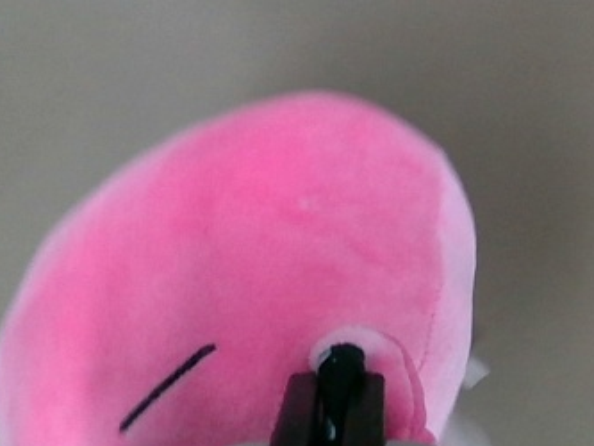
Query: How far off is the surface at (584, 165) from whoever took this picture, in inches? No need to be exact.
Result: 24 in
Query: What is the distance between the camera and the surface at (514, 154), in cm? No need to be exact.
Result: 59 cm
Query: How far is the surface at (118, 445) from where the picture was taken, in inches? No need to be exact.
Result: 7 in
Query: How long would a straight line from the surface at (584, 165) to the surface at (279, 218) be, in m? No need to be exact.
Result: 0.48 m
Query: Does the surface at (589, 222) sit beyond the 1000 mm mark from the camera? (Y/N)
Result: N
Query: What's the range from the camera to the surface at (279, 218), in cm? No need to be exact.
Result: 20 cm
